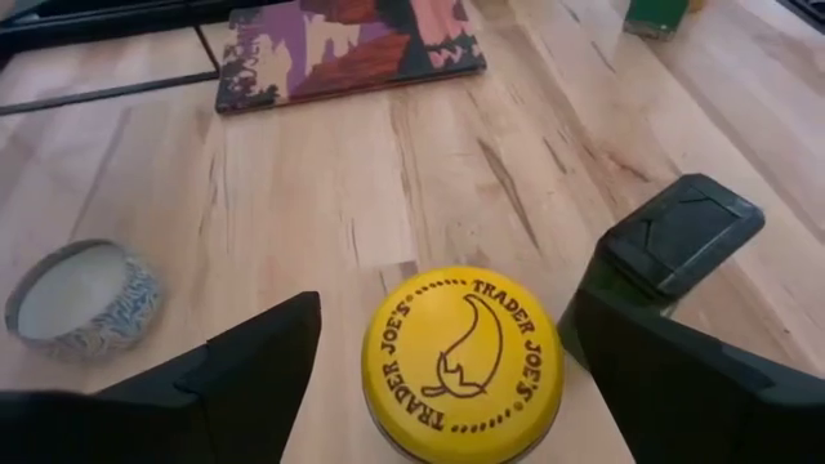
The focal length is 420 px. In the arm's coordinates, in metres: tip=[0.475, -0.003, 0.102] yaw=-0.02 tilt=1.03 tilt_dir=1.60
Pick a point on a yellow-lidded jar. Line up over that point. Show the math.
Yellow-lidded jar: at (462, 362)
Going straight down, the gripper lands at: (454, 309)
Error right in the picture ≈ 0.000 m
Error up in the picture ≈ -0.017 m
Picture right, in the arm's axes = (cos(yaw), sin(yaw)) = (cos(-0.02), sin(-0.02)) = (1.000, -0.020)
Picture up, in the arm's axes = (-sin(yaw), cos(yaw)) = (0.020, 1.000)
Move = error right × picture right + error up × picture up = 0.000 × (1.000, -0.020) + (-0.017) × (0.020, 1.000) = (0.000, -0.017) m
Goal = tip + move = (0.475, -0.003) + (0.000, -0.017) = (0.475, -0.020) m
Distance to move = √(0.000² + (-0.017)²) = 0.017 m
Lined up already (within 0.02 m)? 0.017 < 0.02, so yes
